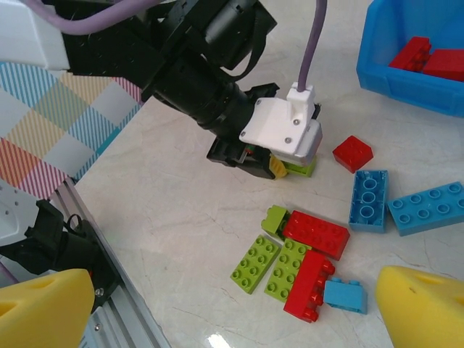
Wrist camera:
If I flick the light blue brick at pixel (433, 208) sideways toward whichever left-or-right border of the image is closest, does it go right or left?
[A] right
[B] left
A
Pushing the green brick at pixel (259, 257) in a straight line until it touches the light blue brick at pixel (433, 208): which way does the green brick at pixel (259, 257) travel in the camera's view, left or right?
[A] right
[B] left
A
